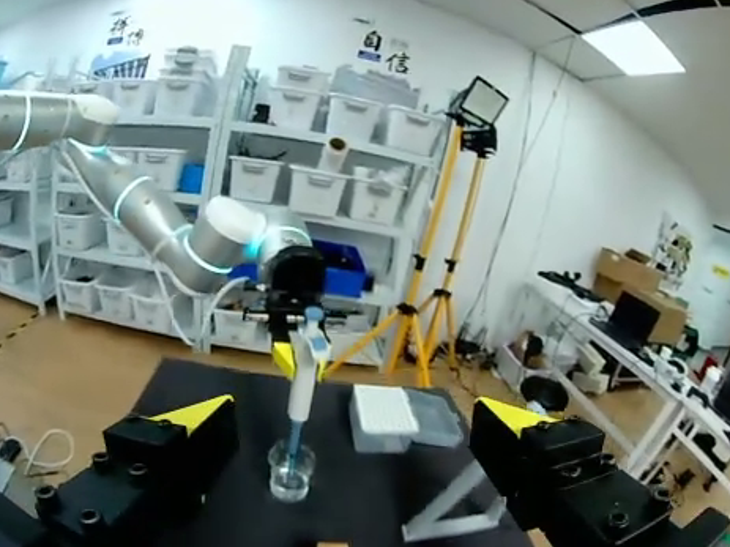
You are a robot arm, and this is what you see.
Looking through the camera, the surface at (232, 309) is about 1.90 m away.
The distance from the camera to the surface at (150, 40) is 1.60 m.
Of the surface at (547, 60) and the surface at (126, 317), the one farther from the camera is the surface at (547, 60).
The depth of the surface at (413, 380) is 2.15 m.
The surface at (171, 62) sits 1.34 m from the camera.
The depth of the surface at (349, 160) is 1.91 m.
